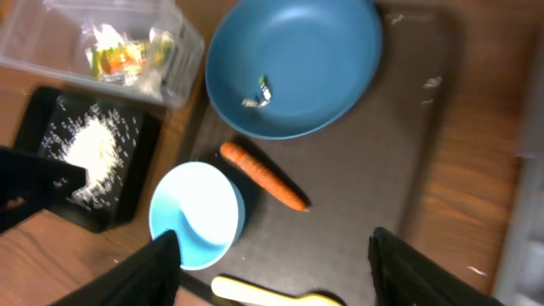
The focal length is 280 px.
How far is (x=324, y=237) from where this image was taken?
1.006ft

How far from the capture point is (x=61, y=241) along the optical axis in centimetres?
44.2

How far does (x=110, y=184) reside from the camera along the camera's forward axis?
1.391 feet

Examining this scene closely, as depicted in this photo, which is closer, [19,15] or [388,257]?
[388,257]

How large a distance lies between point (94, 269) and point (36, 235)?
14.9cm

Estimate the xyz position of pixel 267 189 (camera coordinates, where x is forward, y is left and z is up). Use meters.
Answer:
(0.321, 0.002, -0.043)

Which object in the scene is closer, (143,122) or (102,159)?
(143,122)

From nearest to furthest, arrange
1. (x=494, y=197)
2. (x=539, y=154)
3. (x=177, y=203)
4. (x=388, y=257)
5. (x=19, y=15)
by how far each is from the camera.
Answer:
(x=388, y=257)
(x=539, y=154)
(x=494, y=197)
(x=177, y=203)
(x=19, y=15)

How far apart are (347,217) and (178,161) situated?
239mm

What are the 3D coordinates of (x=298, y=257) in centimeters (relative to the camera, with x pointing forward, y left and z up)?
(31.2, -3.3, -12.0)

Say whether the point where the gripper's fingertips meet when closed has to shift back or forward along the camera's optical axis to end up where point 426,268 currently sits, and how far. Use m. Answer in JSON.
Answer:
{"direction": "back", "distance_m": 0.029}

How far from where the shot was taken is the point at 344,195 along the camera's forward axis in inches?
12.08

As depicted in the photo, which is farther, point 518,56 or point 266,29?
point 266,29

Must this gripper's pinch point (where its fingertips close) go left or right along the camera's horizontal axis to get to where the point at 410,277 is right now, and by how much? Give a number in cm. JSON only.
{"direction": "right", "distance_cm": 3.5}

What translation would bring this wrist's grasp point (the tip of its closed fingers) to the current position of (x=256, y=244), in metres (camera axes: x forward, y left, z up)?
(0.237, 0.016, -0.077)

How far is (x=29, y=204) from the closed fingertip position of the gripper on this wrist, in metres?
0.225

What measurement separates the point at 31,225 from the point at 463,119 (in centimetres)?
66.3

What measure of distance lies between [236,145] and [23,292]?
452mm

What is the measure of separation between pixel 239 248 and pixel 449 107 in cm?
28.4

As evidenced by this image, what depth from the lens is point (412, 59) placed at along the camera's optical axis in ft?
1.005

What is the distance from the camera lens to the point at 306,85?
1.118ft

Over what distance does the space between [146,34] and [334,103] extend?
1.072 ft

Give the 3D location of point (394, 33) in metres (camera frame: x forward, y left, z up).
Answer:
(0.318, -0.145, 0.137)

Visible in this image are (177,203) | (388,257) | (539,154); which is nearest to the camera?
(388,257)

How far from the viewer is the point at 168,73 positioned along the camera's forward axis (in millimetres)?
347

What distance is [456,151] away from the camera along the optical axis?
280mm

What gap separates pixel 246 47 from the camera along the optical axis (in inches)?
14.41
